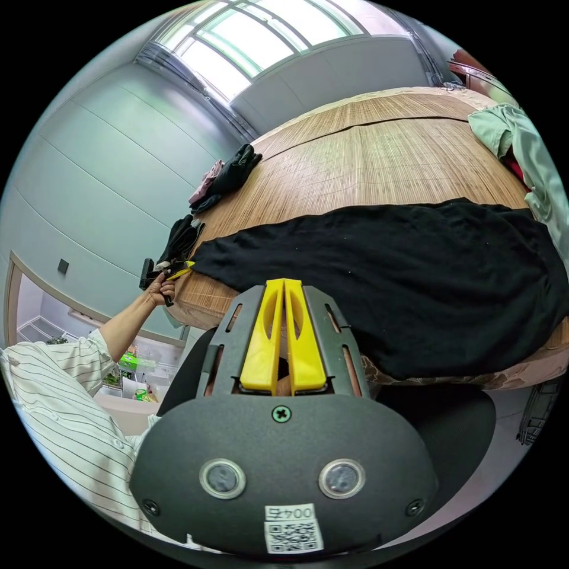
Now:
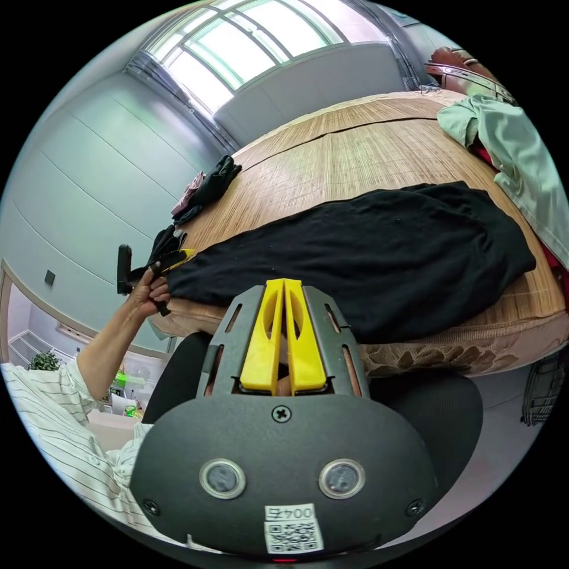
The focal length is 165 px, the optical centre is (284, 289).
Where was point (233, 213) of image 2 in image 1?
[255, 205]
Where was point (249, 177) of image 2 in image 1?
[270, 167]
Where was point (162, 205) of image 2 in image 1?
[179, 193]
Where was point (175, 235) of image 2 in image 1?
[193, 224]
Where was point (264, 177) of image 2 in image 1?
[288, 169]
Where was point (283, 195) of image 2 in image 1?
[310, 191]
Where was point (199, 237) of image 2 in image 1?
[218, 229]
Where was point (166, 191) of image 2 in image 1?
[183, 179]
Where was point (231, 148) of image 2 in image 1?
[249, 136]
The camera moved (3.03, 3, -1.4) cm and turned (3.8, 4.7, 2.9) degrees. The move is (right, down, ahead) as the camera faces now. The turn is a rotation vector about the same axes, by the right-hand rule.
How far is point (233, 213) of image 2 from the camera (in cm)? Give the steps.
Same point in image 1: (255, 205)
Lens distortion: too large to triangulate
Estimated depth ≈ 60.5 cm
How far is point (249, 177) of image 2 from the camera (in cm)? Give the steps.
Same point in image 1: (270, 167)
Lens distortion: too large to triangulate
Estimated depth ≈ 74.0 cm
